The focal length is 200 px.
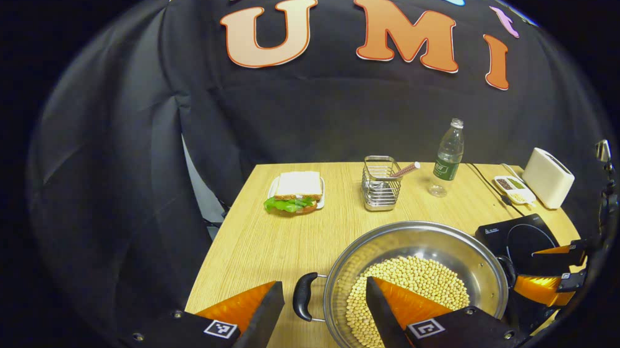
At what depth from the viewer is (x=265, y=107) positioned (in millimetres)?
578

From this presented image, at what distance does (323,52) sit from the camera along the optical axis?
1.495 feet

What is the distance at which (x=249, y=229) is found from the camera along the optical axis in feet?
1.189

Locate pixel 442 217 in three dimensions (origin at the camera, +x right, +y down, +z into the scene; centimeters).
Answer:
(28.7, 10.4, 34.4)

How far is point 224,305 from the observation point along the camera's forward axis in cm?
8.7

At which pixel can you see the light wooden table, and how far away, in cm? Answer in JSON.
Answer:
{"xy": [258, 240], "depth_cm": 33.5}

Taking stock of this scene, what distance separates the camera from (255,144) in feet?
2.181

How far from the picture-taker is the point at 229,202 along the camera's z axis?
0.779m

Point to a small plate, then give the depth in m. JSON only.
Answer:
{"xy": [322, 200], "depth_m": 0.412}

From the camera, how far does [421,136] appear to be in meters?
0.582

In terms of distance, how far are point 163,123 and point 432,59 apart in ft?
2.939

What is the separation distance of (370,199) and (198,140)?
613 mm

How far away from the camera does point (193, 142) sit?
2.031 ft

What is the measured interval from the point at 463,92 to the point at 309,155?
0.605 meters

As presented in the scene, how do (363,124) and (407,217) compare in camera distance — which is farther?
(363,124)

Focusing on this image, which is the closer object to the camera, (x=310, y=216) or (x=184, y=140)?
(x=310, y=216)

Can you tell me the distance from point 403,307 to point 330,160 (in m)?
0.620

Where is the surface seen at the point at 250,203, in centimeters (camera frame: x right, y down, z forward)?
(-14.0, 7.6, 43.9)

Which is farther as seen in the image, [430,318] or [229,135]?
[229,135]
